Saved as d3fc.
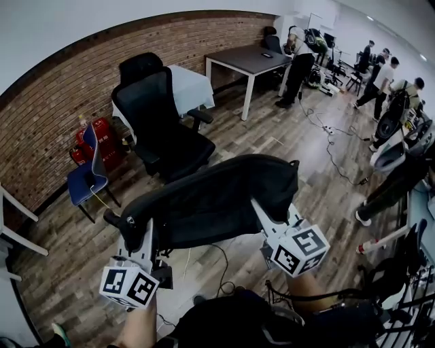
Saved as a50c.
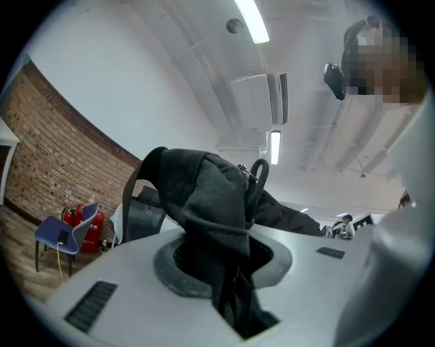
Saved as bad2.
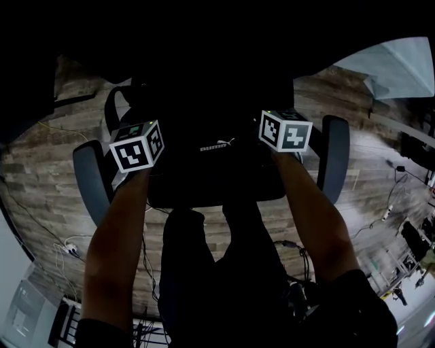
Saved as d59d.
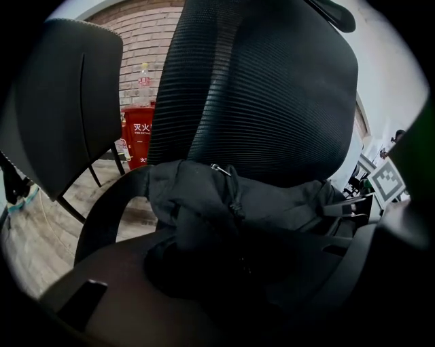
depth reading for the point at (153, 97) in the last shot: 0.5 m.
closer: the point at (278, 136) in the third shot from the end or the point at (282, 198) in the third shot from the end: The point at (278, 136) in the third shot from the end.
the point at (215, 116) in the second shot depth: 2.0 m.
